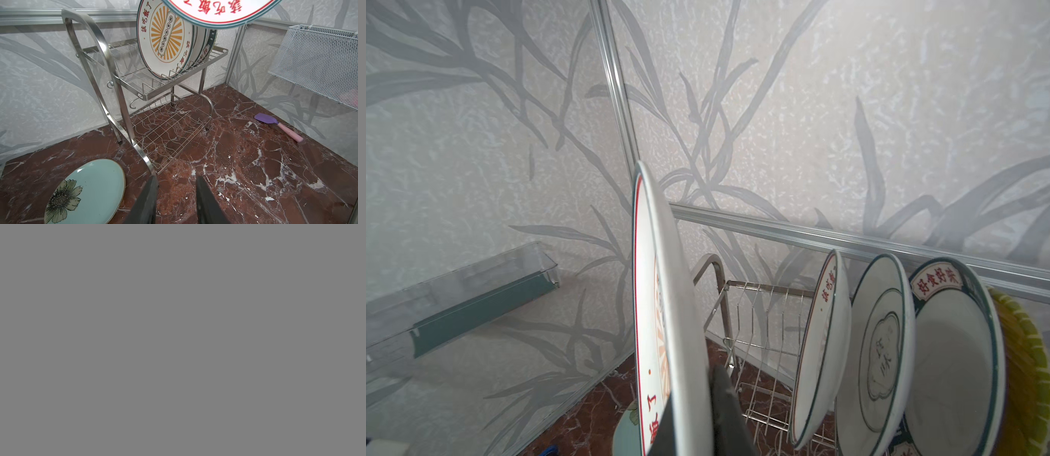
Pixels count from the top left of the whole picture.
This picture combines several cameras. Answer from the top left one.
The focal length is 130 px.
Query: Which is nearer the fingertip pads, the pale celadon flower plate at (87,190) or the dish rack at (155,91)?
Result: The dish rack
